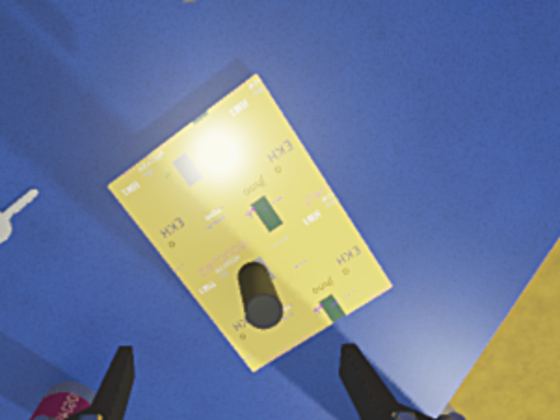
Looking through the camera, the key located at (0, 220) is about 27.7cm away.
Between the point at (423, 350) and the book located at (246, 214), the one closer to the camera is the book located at (246, 214).
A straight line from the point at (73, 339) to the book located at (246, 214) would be 17.8cm long.
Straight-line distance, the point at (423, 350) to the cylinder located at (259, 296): 18.7cm.
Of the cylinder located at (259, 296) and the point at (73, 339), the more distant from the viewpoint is the point at (73, 339).
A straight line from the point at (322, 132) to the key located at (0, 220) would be 24.8cm long.
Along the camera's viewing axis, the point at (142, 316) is 31.6cm out.
